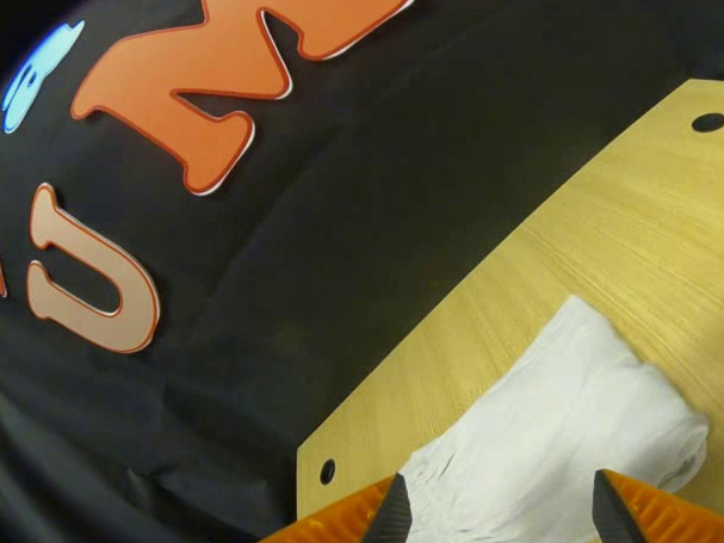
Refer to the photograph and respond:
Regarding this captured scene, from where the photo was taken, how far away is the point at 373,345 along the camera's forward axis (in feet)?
2.072

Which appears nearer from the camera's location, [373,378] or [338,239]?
[338,239]

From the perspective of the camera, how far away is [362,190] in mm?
470

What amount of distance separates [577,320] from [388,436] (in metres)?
0.353

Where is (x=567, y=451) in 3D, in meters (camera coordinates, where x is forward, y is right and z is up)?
(0.226, 0.147, -0.155)

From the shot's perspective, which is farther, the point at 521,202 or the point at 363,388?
the point at 363,388

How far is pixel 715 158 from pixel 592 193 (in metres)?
0.179

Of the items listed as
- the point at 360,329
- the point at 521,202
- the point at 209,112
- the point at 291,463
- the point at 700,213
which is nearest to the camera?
the point at 700,213

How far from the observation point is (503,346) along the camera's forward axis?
42.0 centimetres

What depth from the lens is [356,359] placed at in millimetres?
645

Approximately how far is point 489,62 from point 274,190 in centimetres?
30.8

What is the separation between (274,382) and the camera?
25.57 inches

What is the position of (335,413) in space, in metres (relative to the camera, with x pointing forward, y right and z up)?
(0.704, -0.065, -0.307)

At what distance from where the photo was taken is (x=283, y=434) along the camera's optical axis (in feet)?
2.409

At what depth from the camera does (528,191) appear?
0.487 metres

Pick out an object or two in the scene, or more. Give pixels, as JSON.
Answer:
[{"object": "trousers", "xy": [544, 452]}]

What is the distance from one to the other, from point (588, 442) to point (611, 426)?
2.3 centimetres

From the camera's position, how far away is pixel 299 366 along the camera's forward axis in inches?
25.04
